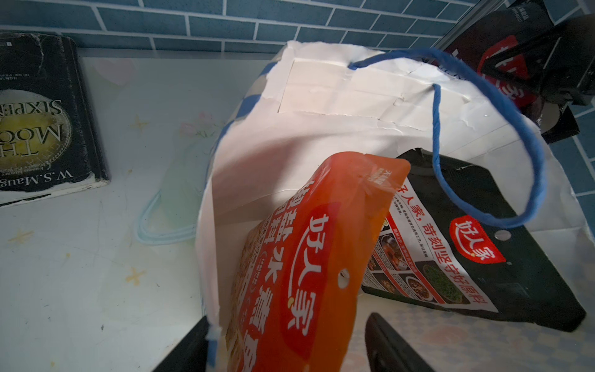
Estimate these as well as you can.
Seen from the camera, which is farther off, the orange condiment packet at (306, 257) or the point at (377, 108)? The point at (377, 108)
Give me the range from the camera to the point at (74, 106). 28.6 centimeters
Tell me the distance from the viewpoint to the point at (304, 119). 14.7 centimeters
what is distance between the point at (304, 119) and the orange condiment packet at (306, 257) 9.1 centimeters
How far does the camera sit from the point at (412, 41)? 56.0 centimeters
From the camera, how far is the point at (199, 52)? 39.2 centimeters
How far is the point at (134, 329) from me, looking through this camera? 27.0 centimeters
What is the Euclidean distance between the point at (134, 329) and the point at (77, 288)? 8.5 centimeters
